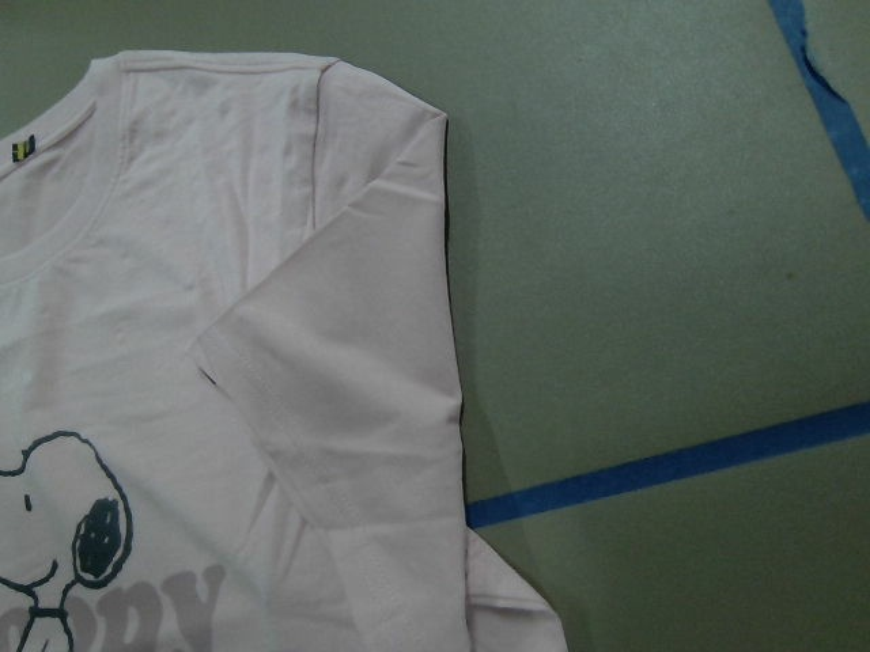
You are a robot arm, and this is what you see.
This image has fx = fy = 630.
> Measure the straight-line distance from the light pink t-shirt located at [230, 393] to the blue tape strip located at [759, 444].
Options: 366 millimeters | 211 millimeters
211 millimeters
